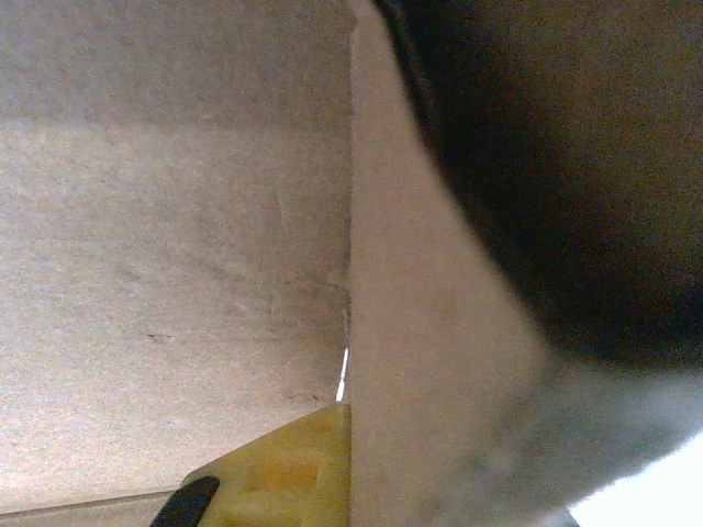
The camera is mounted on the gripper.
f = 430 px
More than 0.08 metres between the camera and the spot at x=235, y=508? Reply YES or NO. NO.
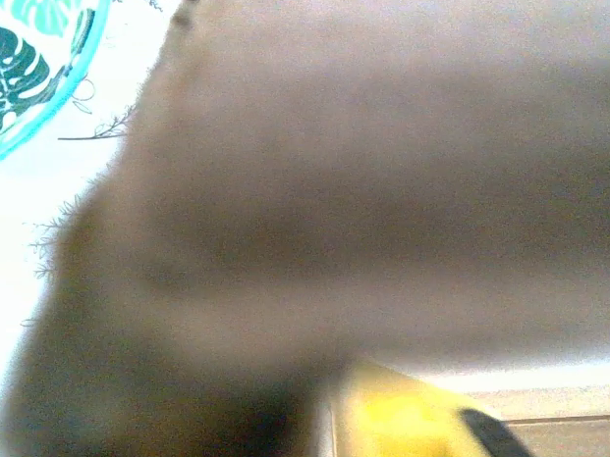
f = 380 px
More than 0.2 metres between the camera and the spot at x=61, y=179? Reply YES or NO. NO.
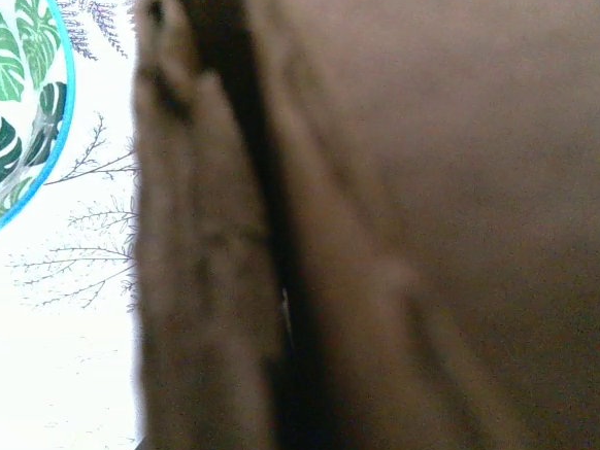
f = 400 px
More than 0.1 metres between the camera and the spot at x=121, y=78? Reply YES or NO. YES.
